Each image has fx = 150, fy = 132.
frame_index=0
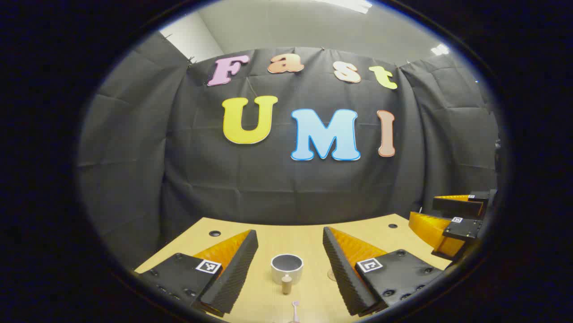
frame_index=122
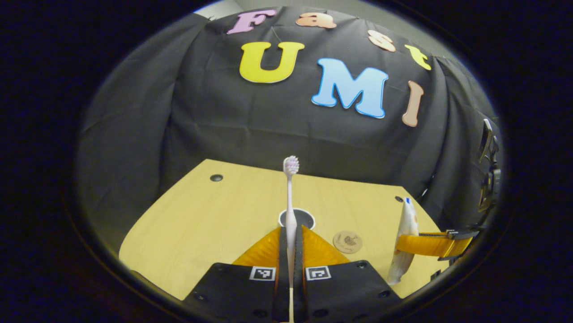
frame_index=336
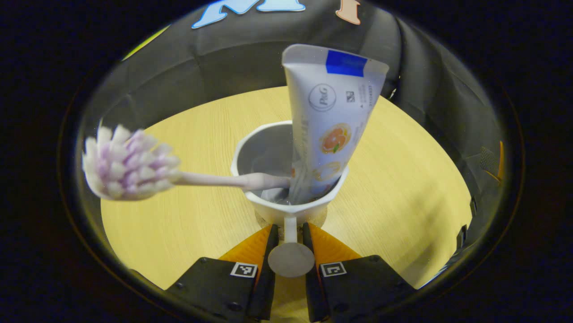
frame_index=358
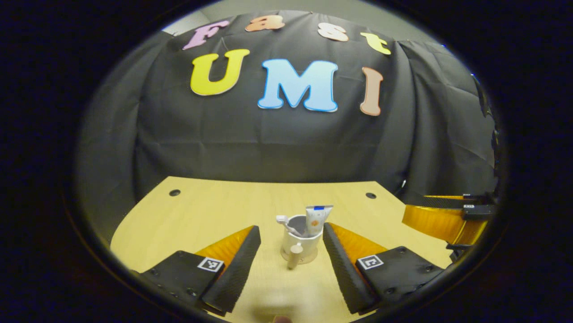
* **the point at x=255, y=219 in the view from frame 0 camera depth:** 712 millimetres.
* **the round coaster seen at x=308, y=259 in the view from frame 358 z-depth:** 264 millimetres.
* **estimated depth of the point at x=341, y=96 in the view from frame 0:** 668 millimetres.
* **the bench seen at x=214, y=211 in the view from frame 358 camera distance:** 411 millimetres.
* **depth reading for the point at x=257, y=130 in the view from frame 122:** 743 millimetres.
